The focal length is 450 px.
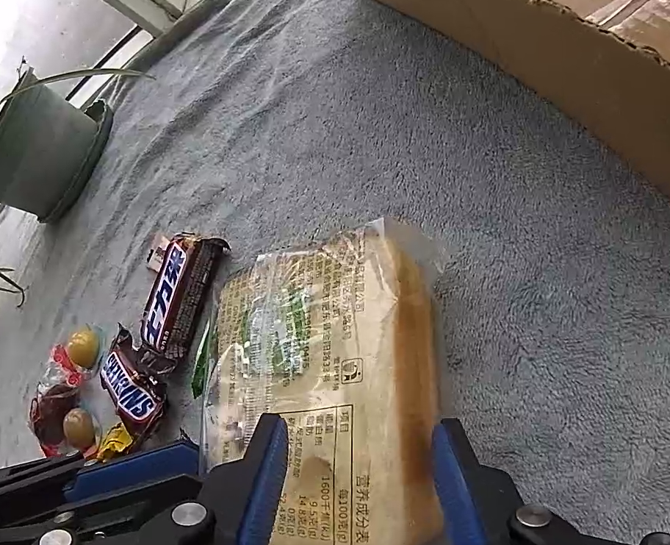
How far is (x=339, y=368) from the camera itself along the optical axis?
0.415ft

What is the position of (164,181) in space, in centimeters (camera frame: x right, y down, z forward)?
(-11.7, -6.4, 29.2)

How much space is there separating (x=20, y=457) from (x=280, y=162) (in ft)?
1.20

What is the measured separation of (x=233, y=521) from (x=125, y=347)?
193 millimetres

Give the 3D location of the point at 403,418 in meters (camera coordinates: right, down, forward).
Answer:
(0.018, 0.038, 0.113)

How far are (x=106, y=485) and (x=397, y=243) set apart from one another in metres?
0.13

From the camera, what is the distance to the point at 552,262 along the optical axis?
133mm

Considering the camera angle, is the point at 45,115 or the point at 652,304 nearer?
the point at 652,304

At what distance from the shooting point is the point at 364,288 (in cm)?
13.2

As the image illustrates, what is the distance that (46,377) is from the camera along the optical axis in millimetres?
267

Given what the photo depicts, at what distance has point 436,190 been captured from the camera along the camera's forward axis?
0.17 meters

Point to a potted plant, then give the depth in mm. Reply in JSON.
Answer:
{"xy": [35, 151], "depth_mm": 353}

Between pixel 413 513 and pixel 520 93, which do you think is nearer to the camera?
pixel 413 513

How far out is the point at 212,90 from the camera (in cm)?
29.1

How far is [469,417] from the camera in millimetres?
131

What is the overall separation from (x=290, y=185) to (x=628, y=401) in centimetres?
17.0

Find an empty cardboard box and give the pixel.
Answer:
(630,41)

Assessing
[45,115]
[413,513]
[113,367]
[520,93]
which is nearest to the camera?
[413,513]

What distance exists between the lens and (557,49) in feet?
0.35
